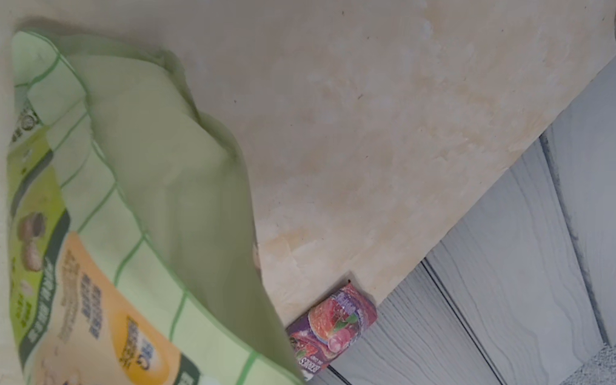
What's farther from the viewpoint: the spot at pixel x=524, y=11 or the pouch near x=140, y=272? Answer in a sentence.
The spot at pixel x=524, y=11, it's more distant.
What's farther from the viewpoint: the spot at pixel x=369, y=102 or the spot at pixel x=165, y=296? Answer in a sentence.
The spot at pixel x=369, y=102, it's more distant.
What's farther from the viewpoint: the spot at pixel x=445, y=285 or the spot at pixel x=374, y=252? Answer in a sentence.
The spot at pixel x=445, y=285, it's more distant.
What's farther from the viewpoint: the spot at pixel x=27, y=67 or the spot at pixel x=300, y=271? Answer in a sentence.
The spot at pixel x=300, y=271, it's more distant.
